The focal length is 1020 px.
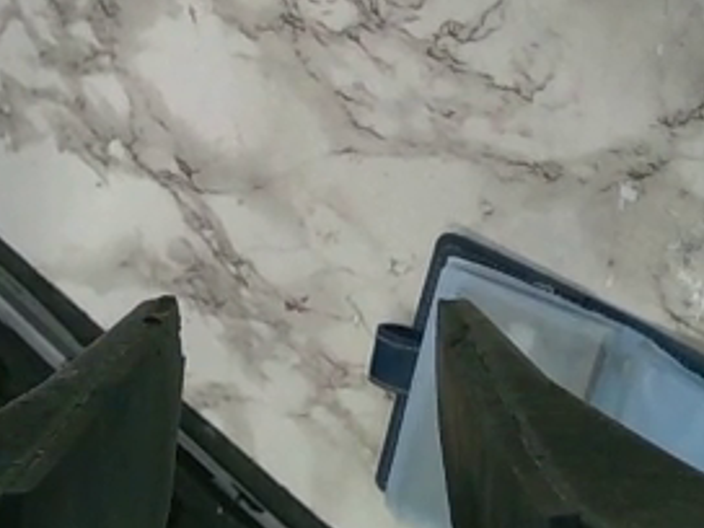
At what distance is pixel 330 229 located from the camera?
0.40m

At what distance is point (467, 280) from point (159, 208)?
19.0 cm

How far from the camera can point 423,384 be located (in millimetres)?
349

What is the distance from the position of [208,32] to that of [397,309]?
0.499 feet

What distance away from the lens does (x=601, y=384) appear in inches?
12.21

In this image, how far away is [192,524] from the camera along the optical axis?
0.48 m

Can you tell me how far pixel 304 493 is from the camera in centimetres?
42.2

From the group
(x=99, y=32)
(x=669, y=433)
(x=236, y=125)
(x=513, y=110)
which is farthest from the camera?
(x=99, y=32)

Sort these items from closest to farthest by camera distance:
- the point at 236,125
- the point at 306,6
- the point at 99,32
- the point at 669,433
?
the point at 669,433 → the point at 306,6 → the point at 236,125 → the point at 99,32

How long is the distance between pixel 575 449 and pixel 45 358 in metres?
0.49

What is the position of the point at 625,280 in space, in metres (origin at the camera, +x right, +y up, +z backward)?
(0.084, -0.005, -0.314)

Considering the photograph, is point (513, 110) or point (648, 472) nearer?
point (648, 472)

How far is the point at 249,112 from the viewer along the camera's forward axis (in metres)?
0.42

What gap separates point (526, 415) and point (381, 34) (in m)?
0.29

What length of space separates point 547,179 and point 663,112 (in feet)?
0.15

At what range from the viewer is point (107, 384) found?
10.9 cm

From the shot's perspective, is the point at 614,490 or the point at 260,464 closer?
the point at 614,490

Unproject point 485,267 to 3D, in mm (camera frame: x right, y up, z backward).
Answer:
(43, -1, -334)

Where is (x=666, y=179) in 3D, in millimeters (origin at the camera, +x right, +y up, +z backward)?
(93, 25, -300)

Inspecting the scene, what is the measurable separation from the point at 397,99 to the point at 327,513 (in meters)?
0.17

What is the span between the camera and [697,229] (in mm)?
296

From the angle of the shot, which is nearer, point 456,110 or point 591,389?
point 591,389

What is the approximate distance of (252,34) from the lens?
415 millimetres
